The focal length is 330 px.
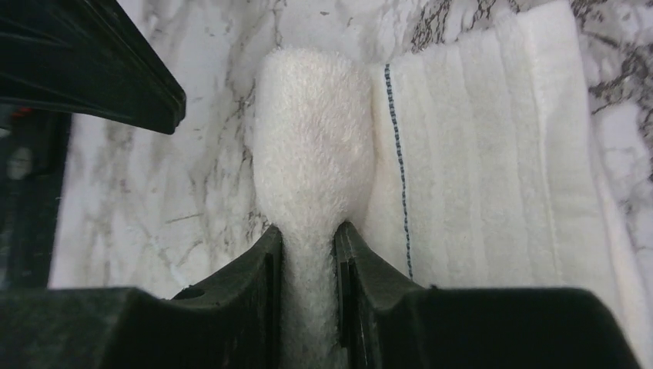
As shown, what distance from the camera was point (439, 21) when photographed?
171 mm

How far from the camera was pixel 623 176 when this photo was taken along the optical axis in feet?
0.42

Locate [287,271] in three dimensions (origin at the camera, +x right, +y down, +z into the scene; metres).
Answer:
(-0.015, 0.030, 0.119)

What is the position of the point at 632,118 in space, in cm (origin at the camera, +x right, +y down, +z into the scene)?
(12.1, -2.7, 13.1)

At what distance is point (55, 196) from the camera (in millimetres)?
280

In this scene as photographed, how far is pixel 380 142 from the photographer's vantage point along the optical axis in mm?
155

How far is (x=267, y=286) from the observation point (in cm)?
9.0

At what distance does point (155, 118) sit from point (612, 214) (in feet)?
0.56

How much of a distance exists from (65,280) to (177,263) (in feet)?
0.38

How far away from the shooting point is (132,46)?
0.10 metres

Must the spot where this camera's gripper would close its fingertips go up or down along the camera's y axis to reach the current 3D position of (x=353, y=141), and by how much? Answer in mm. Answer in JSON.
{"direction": "up", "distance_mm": 37}

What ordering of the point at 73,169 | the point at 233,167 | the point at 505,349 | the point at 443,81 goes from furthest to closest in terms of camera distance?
the point at 73,169, the point at 233,167, the point at 443,81, the point at 505,349

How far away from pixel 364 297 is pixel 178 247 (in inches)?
7.11

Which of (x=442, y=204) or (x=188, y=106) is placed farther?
(x=188, y=106)

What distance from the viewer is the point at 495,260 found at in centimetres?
12.9

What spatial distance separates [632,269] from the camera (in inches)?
4.80

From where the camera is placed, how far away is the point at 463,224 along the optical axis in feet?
0.44

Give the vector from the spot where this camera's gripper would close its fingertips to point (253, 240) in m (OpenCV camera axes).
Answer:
(-0.036, 0.012, 0.042)

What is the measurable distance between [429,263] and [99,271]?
0.23m

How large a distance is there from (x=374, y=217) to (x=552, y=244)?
0.07 metres

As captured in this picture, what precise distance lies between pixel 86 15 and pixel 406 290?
0.370 ft

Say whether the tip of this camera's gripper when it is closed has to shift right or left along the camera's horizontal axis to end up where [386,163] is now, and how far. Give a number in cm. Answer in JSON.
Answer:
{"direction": "right", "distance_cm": 3.3}

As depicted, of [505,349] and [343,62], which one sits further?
[343,62]

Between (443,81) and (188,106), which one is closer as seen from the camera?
(443,81)

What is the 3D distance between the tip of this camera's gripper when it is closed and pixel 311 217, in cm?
2.6

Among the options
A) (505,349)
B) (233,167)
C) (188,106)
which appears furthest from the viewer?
(188,106)

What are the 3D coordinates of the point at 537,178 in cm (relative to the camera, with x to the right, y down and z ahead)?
(8.1, -0.3, 12.8)
